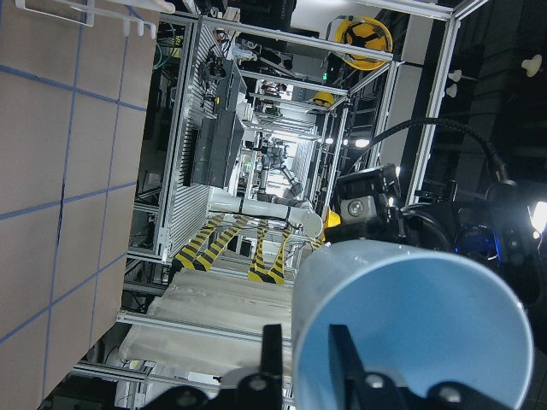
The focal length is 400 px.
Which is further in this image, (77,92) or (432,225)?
(77,92)

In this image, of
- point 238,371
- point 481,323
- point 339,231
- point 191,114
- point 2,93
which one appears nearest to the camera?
point 238,371

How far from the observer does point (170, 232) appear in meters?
2.017

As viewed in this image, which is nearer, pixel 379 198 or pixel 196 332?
pixel 379 198

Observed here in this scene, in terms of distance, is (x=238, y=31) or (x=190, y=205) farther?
(x=190, y=205)

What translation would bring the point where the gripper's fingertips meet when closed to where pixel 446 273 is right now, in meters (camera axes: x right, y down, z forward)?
(0.063, -0.028, 0.015)

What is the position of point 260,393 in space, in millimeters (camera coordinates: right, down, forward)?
(-4, 51, 109)

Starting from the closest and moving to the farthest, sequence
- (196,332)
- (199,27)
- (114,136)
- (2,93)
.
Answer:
1. (2,93)
2. (114,136)
3. (196,332)
4. (199,27)

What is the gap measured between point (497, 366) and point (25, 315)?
88.4cm

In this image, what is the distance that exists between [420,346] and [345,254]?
6.6 cm

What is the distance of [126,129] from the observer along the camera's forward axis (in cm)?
115.6

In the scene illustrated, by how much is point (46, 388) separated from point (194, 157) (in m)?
1.316

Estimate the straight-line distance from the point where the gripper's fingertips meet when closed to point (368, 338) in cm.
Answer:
5.9

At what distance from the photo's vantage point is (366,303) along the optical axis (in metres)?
0.202

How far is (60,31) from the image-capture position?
73.3cm

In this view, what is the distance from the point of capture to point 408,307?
7.83 inches

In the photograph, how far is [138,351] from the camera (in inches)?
92.41

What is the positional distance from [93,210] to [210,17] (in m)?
1.222

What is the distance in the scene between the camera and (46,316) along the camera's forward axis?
887mm

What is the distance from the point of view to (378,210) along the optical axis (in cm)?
21.9

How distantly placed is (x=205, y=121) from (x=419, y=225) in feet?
6.133

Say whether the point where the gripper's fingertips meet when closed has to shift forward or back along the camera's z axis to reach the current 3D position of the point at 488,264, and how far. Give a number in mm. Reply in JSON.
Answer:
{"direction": "forward", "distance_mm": 120}

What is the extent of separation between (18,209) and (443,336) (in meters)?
0.753

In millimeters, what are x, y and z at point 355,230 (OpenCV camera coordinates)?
(42, 12, 207)

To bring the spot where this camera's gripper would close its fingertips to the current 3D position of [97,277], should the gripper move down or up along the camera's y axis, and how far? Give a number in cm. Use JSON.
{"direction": "down", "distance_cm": 14.5}

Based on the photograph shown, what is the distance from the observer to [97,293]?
1168 millimetres

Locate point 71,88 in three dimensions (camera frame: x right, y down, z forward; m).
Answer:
(-0.418, -0.242, 0.809)
